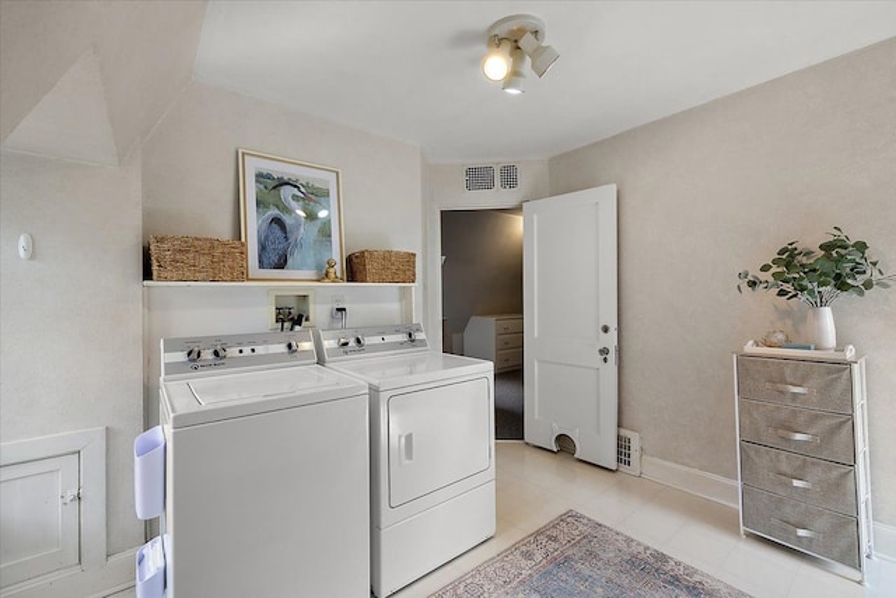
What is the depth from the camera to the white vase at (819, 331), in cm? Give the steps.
Edges: (819, 306), (823, 350)
True size parallel to the image plane: about 20.1 cm
Apparent size = sqrt((823 - 819)^2 + (350 - 306)^2) = 44 px
Focal length: about 410 px
Distance from the camera = focal length * true size / apparent size = 410 * 20.1 / 44 = 187.3 cm
